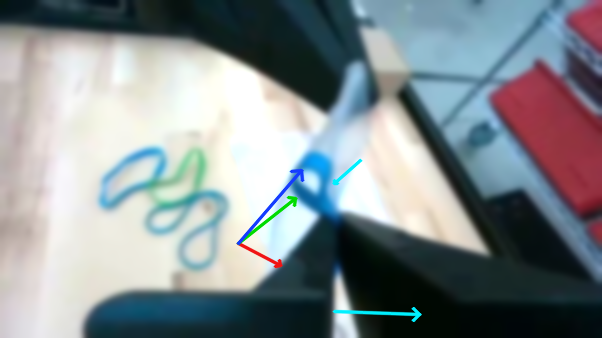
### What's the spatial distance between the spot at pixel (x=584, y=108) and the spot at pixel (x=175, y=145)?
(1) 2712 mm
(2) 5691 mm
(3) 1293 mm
(3)

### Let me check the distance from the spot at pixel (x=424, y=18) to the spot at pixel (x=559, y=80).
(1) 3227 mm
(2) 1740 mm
(2)

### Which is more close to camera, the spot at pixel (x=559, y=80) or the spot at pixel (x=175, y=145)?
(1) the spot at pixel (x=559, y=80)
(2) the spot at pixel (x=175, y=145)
(2)

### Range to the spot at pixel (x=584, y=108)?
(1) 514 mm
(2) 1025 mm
(2)

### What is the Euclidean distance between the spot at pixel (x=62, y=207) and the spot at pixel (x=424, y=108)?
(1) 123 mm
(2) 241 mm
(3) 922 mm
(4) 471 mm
(4)

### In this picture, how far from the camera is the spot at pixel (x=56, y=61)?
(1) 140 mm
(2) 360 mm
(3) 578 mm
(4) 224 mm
(2)

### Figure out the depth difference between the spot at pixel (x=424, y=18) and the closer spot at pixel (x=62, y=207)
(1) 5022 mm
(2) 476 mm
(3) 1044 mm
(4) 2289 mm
(4)

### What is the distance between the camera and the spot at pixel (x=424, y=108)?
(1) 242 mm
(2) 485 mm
(2)

